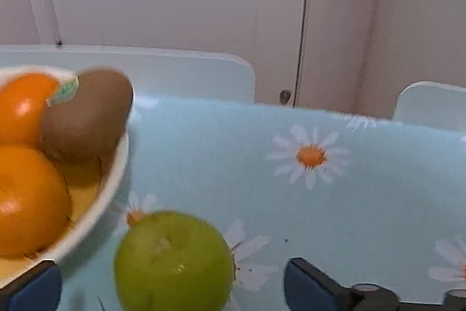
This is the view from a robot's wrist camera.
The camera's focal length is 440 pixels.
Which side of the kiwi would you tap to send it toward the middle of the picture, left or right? Left.
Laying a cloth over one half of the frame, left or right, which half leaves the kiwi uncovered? Right.
